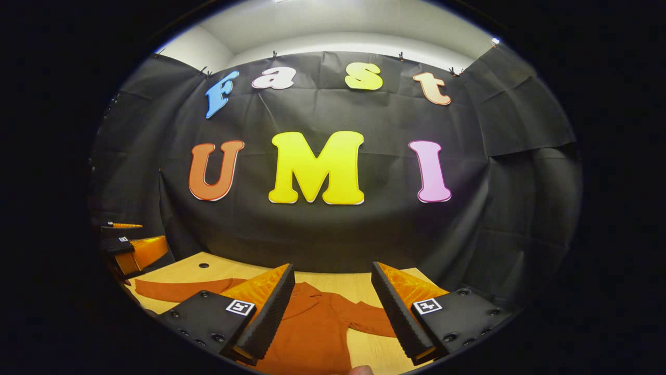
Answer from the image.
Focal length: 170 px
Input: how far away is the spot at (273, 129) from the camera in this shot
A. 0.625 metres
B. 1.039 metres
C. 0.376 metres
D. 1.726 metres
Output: A
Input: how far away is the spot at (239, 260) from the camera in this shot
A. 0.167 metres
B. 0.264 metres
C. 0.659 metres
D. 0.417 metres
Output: C
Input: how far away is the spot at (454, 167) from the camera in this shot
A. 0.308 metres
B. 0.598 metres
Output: B
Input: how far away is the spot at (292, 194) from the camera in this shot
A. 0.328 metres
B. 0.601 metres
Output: B
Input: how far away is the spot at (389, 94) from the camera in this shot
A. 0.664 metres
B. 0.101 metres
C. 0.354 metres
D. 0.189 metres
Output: A
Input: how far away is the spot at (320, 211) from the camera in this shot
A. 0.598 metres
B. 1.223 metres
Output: A
